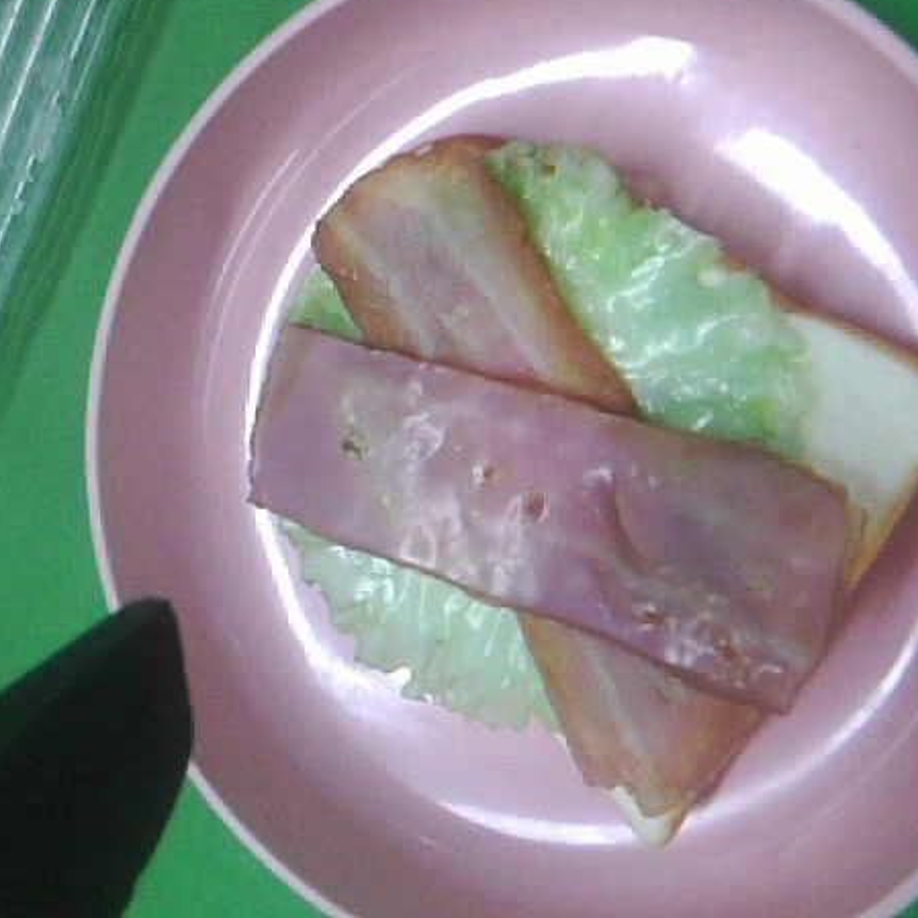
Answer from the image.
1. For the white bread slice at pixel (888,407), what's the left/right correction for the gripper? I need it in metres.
right 0.063 metres
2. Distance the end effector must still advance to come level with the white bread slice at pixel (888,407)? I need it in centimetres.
approx. 7.0 centimetres
